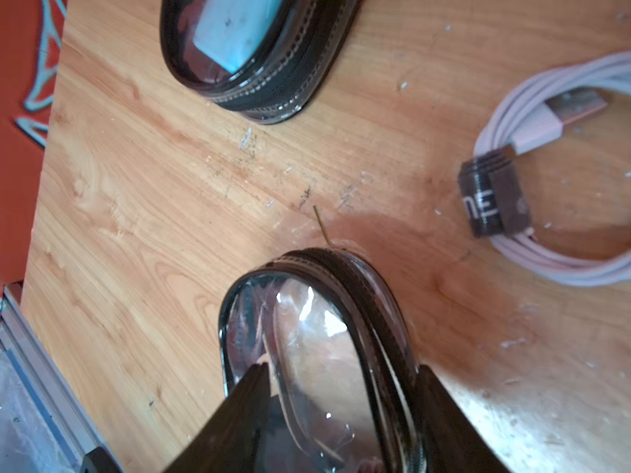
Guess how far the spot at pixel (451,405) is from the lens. 71 mm
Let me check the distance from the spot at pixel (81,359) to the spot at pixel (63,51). 248 mm
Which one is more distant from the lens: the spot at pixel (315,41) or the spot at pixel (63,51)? The spot at pixel (63,51)
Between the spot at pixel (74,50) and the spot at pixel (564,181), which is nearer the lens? The spot at pixel (564,181)
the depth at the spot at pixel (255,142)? 145 mm
